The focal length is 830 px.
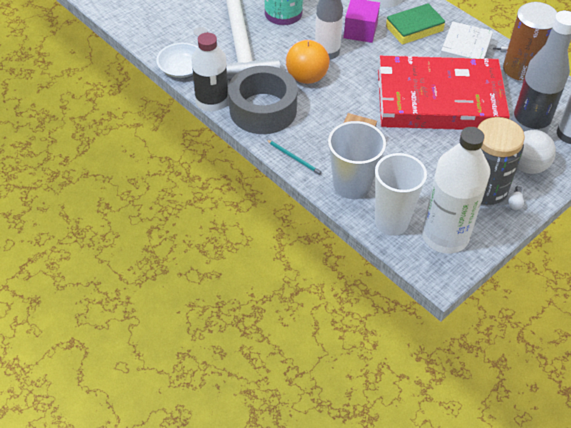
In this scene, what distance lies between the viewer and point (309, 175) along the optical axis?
1.282 m

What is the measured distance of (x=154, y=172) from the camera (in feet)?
8.240

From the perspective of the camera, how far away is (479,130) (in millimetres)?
1055

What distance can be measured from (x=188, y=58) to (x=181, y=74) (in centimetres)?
6.1

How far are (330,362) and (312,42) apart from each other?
1.002m

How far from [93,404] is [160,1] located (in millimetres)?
1026

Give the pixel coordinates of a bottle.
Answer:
(210, 74)

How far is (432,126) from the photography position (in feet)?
4.403

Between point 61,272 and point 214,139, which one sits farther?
point 214,139

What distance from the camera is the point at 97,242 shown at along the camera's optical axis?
7.706 ft

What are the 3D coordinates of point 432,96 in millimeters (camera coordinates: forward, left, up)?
(1346, -237, 190)

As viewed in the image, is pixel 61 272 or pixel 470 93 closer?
pixel 470 93

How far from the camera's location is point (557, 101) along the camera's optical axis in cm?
125.7

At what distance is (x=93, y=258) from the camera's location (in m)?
2.314

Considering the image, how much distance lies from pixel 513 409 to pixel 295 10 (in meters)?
1.153

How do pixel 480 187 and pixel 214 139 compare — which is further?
pixel 214 139

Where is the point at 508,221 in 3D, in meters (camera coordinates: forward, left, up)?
(1.230, -0.330, -0.011)

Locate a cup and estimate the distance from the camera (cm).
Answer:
(357,149), 125.4 cm

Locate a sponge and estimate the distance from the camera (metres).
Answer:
(415, 23), 1.473 metres

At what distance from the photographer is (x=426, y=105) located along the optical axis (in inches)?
52.47
